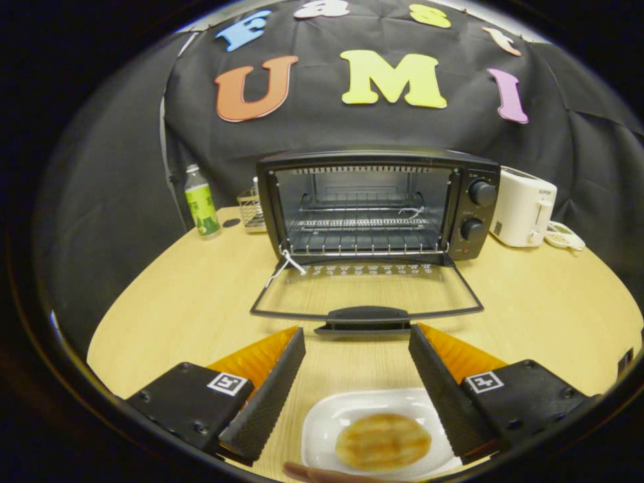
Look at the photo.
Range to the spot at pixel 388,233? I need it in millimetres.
Roughly 352 millimetres from the viewpoint.
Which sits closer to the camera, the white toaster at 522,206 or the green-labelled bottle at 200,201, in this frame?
I'd say the white toaster.
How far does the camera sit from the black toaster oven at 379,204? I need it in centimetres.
Somewhere near 45.7 centimetres.
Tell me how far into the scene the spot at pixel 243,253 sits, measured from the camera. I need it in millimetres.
Somewhere near 422 millimetres.
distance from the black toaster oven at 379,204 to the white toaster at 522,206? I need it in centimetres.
Straight line: 30.6 centimetres.
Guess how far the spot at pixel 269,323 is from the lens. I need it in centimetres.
Close to 24.9 centimetres.
